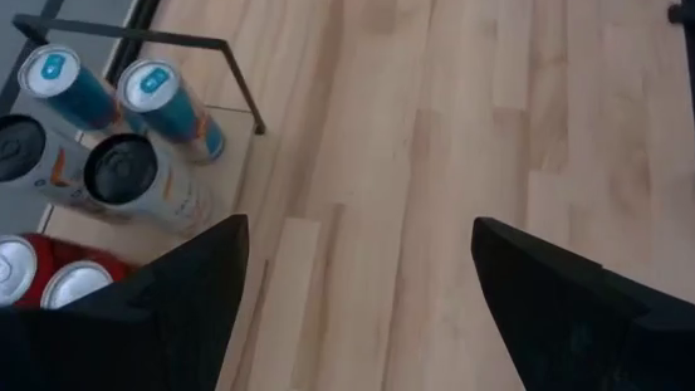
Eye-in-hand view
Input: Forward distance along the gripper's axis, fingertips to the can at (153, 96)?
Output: 23.3cm in the pointing direction.
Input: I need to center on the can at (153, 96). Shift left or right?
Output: Left, as far as I can tell.
